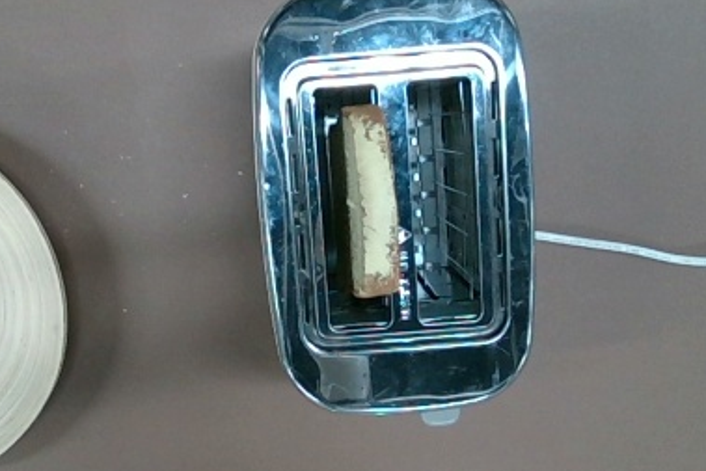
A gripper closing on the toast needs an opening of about 25 mm.
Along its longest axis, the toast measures 101 mm.
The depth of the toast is 373 mm.
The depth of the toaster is 412 mm.
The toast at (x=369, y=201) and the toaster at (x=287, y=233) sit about 60 mm from each other.
